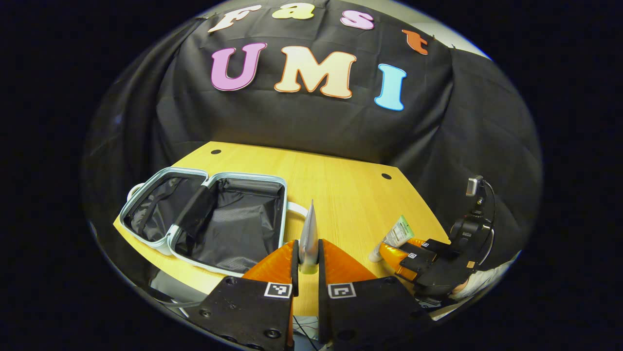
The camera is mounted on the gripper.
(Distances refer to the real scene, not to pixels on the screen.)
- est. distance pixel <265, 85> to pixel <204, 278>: 30.7 inches
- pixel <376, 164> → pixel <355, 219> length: 19.4 inches
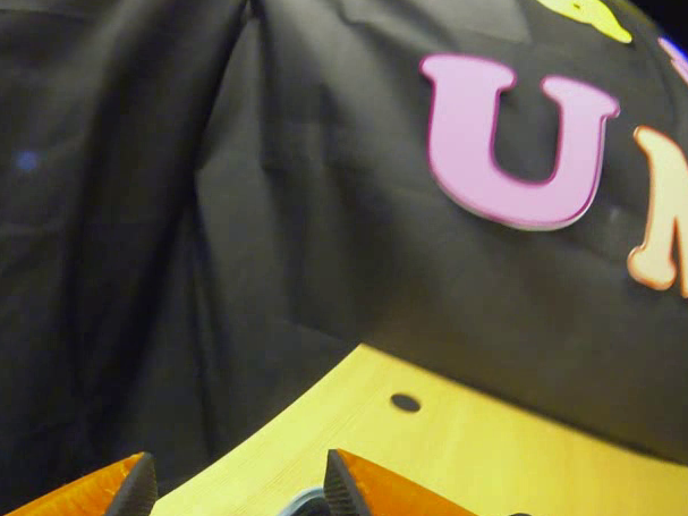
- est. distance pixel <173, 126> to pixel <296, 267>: 14.6 inches
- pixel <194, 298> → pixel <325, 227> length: 11.8 inches
